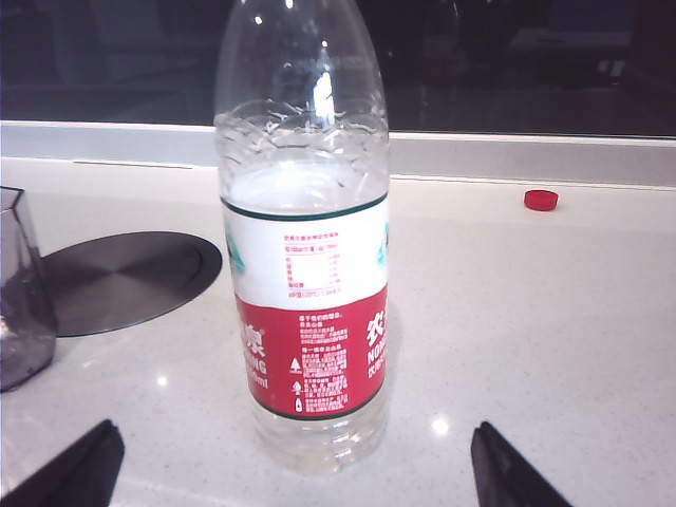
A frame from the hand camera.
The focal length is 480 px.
what's the gap in depth from the bottle located at <307, 243> to the small red cap located at <541, 200>
Answer in cm. Round it.
Answer:
34cm
what's the gap in depth from the spot at <5, 406> to the spot at <614, 138>
Answer in cm. Round it.
Answer:
29cm
what's the gap in depth from the spot at <288, 165> to the spot at <614, 466>
Answer in cm. Round it.
Answer:
6cm
